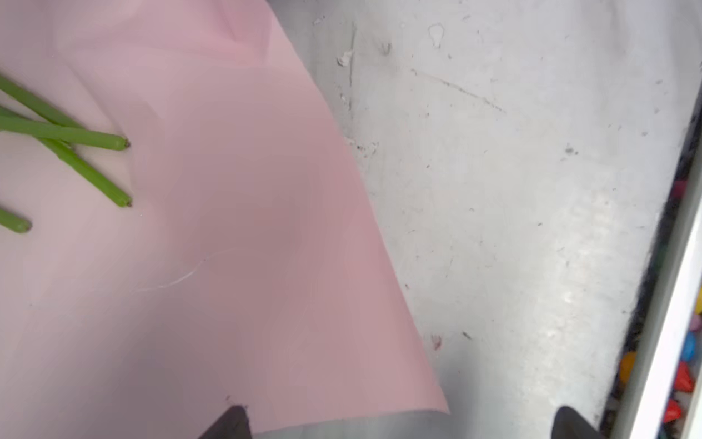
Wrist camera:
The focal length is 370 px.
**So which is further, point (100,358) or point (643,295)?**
point (100,358)

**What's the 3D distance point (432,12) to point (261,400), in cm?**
16.5

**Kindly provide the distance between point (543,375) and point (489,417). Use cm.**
2.5

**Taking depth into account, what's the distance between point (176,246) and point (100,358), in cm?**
5.0

